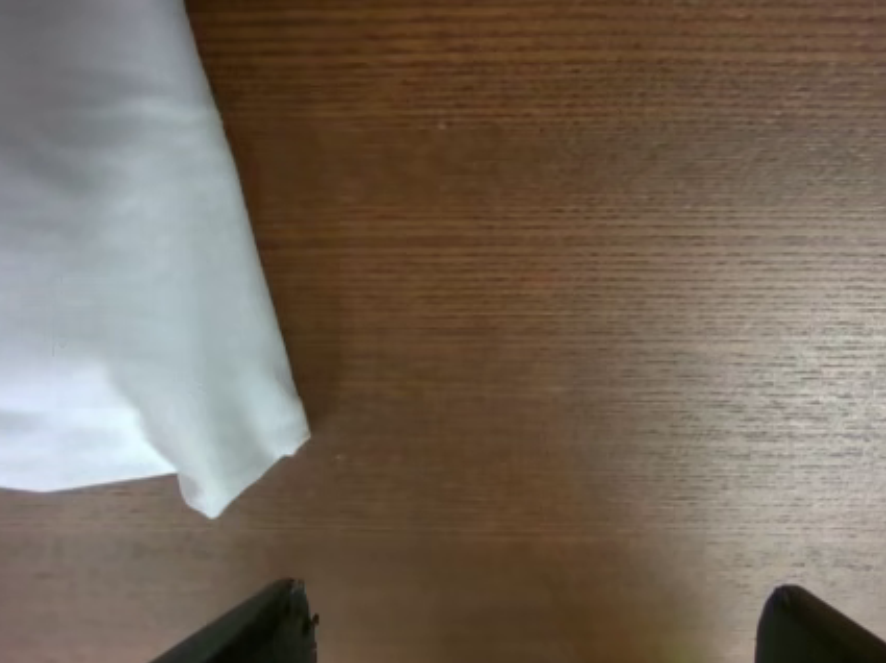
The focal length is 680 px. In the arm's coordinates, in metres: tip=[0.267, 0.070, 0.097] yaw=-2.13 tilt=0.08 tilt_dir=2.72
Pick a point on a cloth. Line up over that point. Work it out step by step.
Cloth: at (84, 367)
Where the gripper would land: (532, 305)
Error right in the image ≈ -0.135 m
Error up in the image ≈ -0.021 m
Image right, in the arm's axes = (cos(yaw), sin(yaw)) = (cos(-2.13), sin(-2.13)) = (-0.531, -0.848)
Image up, in the arm's axes = (-sin(yaw), cos(yaw)) = (0.848, -0.531)
Move = error right × image right + error up × image up = -0.135 × (-0.531, -0.848) + (-0.021) × (0.848, -0.531) = (0.054, 0.126) m
Goal = tip + move = (0.267, 0.070) + (0.054, 0.126) = (0.321, 0.196) m
Length of the move = √(0.054² + 0.126²) = 0.137 m
Lined up before moving (within 0.02 m)? 0.137 ≥ 0.02, so no
